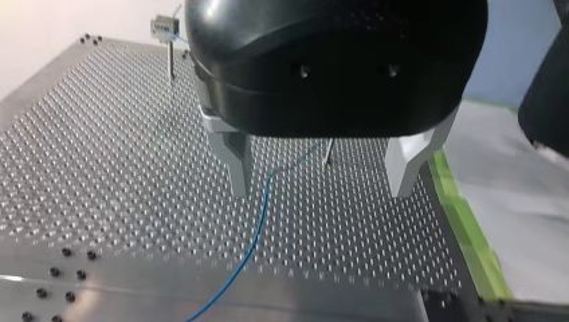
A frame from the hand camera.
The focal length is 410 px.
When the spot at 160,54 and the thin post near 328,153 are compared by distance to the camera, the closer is the thin post near 328,153.
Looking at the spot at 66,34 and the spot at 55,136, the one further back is the spot at 66,34.
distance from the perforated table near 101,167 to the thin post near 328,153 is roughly 0.372 metres
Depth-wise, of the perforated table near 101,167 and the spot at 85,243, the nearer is the spot at 85,243.
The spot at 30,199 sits 0.557 metres from the camera.
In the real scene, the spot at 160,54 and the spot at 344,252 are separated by 0.698 metres, point to point.
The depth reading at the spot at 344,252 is 0.567 metres.
